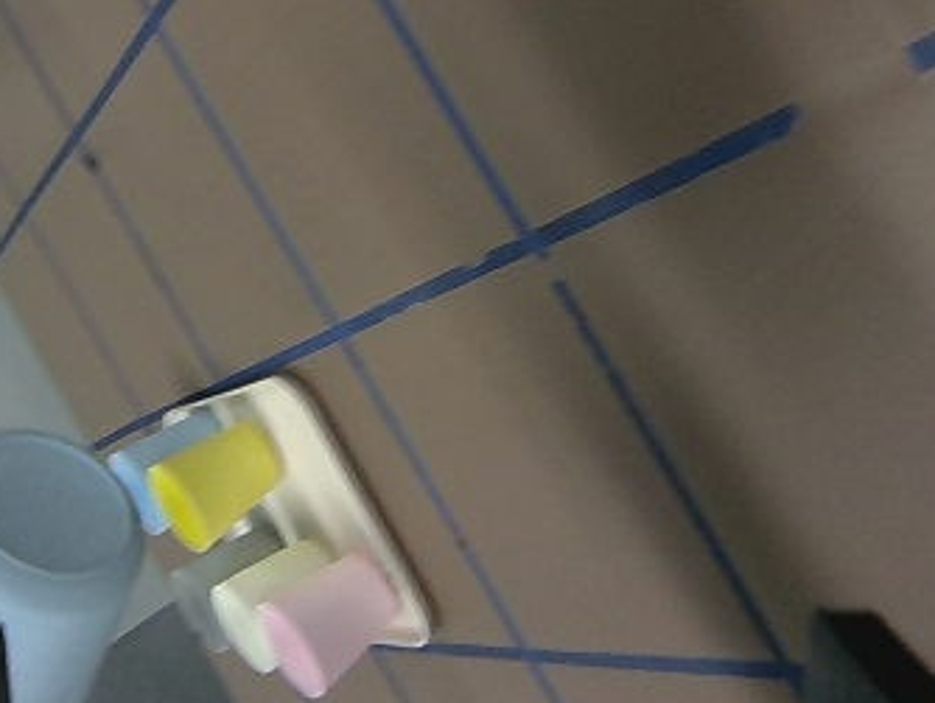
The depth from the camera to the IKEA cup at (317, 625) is 92.7 cm.
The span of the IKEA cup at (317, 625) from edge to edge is 6.9 cm.
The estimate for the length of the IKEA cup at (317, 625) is 10.0 cm.
